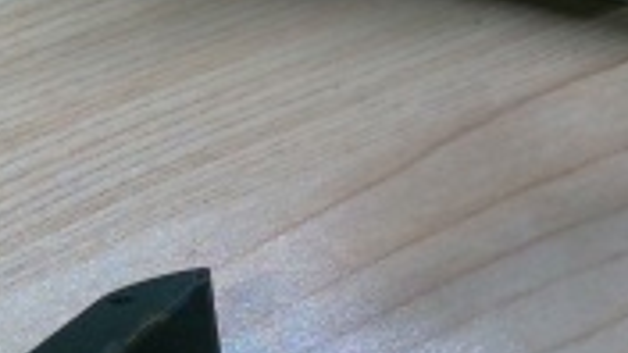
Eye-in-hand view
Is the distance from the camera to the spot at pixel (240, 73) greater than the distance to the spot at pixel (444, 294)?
Yes
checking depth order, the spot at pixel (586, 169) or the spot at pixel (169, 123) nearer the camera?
The spot at pixel (586, 169)
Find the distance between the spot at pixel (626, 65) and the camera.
16 cm
